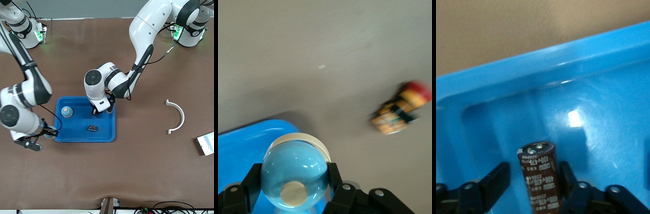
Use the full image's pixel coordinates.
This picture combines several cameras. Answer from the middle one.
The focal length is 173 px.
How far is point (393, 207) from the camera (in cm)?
9.2
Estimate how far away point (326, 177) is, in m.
0.14
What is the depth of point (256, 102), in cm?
26.2
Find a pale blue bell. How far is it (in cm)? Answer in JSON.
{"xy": [293, 174], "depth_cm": 12.8}
